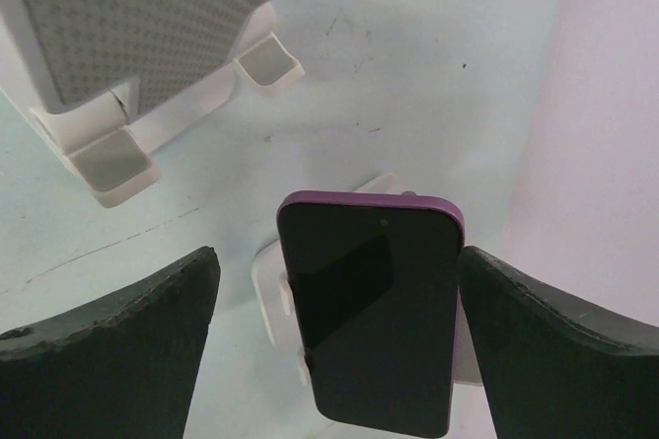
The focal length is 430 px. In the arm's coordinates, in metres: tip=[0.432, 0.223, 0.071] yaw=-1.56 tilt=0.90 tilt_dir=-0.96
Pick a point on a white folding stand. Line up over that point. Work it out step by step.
White folding stand: pixel (270, 256)
Going straight down, the gripper lands at: (293, 232)
Offset right in the picture ≈ 0.014 m, after correcting for the viewing angle (in raw pixels, the point is left of the landing spot)
Offset up in the picture ≈ -0.031 m
Picture right, in the arm's axes = (cos(yaw), sin(yaw)) = (cos(-1.56), sin(-1.56)) = (0.011, -1.000)
Picture up, in the arm's axes = (-sin(yaw), cos(yaw)) = (1.000, 0.011)
Move = offset right · picture right + offset up · picture up = 0.014 · (0.011, -1.000) + (-0.031) · (1.000, 0.011) = (-0.031, -0.014) m
Goal = tip + move = (0.432, 0.223) + (-0.031, -0.014) = (0.401, 0.209) m
Distance to move = √((-0.031)² + (-0.014)²) = 0.034 m
Lined up before moving (within 0.02 m)? 0.034 ≥ 0.02, so no
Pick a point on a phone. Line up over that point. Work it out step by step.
Phone: pixel (372, 246)
Going straight down, the gripper lands at: (293, 232)
Offset right in the picture ≈ 0.017 m
Offset up in the picture ≈ -0.002 m
Picture right, in the arm's axes = (cos(yaw), sin(yaw)) = (cos(-1.56), sin(-1.56)) = (0.011, -1.000)
Picture up, in the arm's axes = (-sin(yaw), cos(yaw)) = (1.000, 0.011)
Move = offset right · picture right + offset up · picture up = 0.017 · (0.011, -1.000) + (-0.002) · (1.000, 0.011) = (-0.002, -0.017) m
Goal = tip + move = (0.432, 0.223) + (-0.002, -0.017) = (0.430, 0.206) m
Distance to move = √((-0.002)² + (-0.017)²) = 0.017 m
Lined up before moving (within 0.02 m)? 0.017 < 0.02, so yes
